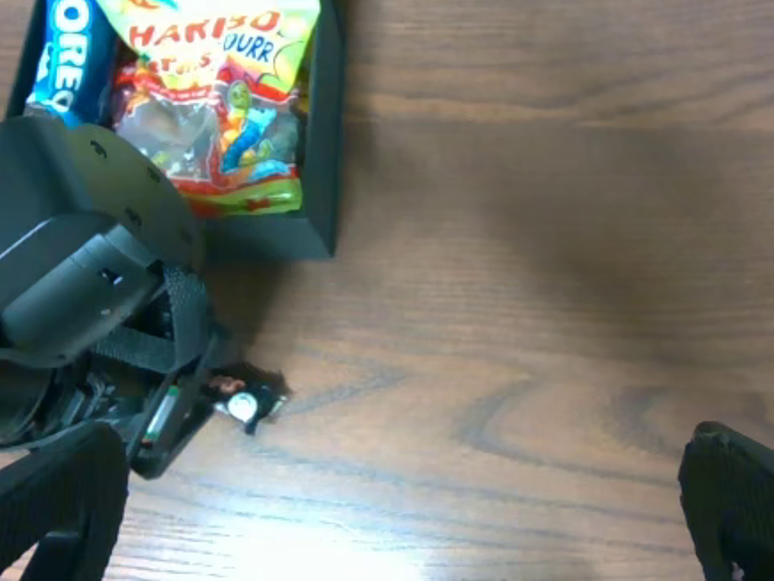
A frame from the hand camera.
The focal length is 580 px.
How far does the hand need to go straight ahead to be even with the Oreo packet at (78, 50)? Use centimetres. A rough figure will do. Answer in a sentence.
Along the gripper's pointing direction, the Oreo packet at (78, 50) lies ahead of the fingertips by 30cm.
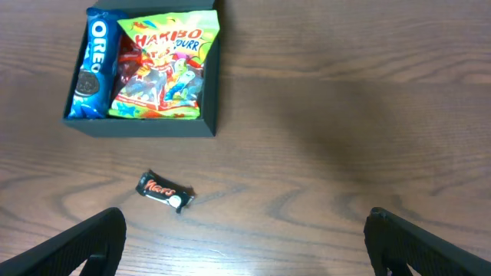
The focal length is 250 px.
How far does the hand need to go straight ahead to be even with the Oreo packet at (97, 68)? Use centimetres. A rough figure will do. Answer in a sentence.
Along the gripper's pointing direction, the Oreo packet at (97, 68) lies ahead of the fingertips by 28cm.
